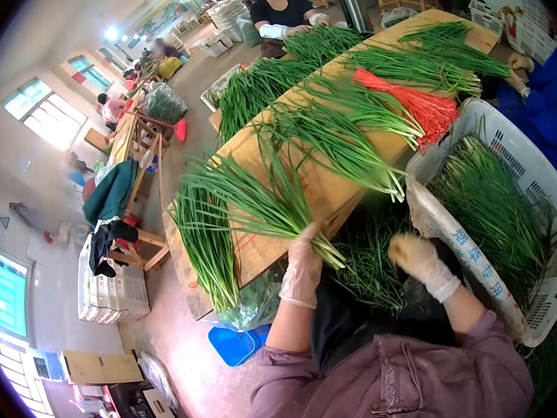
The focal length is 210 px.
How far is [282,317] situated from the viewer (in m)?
0.34

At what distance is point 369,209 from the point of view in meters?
0.79

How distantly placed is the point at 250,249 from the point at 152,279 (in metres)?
1.53

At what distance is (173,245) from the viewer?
2.148 ft

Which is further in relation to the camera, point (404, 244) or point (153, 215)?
point (153, 215)

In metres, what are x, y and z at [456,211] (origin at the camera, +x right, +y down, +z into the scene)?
(0.580, 0.013, 0.521)

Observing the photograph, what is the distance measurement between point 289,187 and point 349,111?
0.911 ft

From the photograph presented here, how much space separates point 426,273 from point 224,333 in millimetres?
1049

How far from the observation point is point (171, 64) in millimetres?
3328

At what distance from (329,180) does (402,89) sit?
13.90 inches

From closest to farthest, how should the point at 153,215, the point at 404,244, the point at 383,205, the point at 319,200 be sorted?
the point at 404,244 → the point at 319,200 → the point at 383,205 → the point at 153,215

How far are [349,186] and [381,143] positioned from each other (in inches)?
5.49

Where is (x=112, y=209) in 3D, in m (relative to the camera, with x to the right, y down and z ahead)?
(-1.056, 0.014, 1.060)

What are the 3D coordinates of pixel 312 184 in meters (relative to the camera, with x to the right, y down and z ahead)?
(0.082, -0.058, 0.509)

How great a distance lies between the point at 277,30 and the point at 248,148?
0.99 meters

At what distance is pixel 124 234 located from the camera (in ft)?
3.19

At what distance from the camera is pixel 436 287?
0.29 metres

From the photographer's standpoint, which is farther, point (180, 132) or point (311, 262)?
point (180, 132)

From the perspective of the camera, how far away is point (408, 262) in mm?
347

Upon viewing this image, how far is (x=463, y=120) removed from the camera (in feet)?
1.47

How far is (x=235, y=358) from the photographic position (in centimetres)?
85.6

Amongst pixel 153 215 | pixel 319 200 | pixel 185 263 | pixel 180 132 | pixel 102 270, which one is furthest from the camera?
pixel 180 132

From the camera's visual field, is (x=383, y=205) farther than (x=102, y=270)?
No
